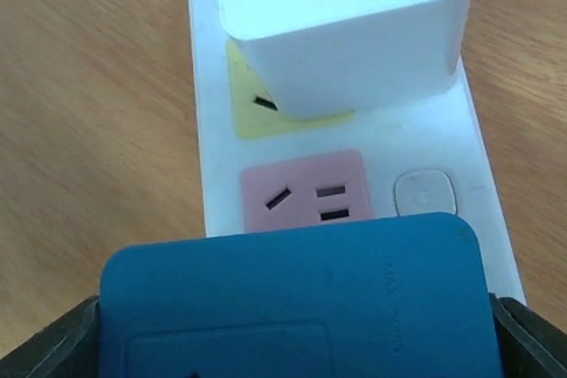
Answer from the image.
Query: Were this image turned on its side counterclockwise, would the long white power strip be shown above or below the blue plastic plug?
Result: above
Query: Would the blue plastic plug have a bigger row number than the long white power strip in an image array where row 0 is the top?
Result: yes
Query: Would a coin placed midway between the blue plastic plug and the long white power strip be on the right of the long white power strip in the photo?
Result: no
Query: Pulled directly away from the camera, would the long white power strip lead the way ahead of the blue plastic plug?
Result: yes
Query: If I tell someone to run a cable straight from the camera to one object, which needs less cable, the blue plastic plug or the long white power strip?
Result: the blue plastic plug
